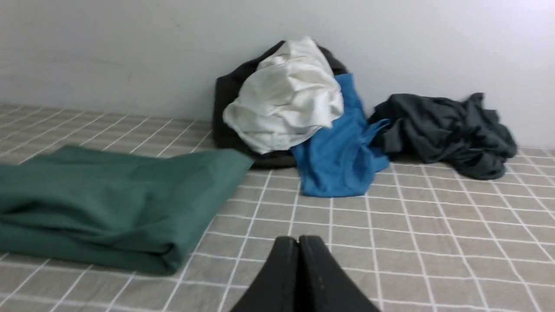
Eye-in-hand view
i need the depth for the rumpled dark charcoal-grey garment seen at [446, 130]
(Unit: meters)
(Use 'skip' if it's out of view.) 0.674m
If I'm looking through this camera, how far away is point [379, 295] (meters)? 0.385m
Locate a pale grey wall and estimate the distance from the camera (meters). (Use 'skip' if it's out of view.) [130, 52], 0.779m
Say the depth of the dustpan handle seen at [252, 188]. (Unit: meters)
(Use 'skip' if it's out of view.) skip
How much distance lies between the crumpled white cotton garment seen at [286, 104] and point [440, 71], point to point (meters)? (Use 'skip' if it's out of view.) 0.302m
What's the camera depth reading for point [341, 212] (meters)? 0.522m
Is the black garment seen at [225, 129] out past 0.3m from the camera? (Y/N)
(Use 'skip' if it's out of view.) Y
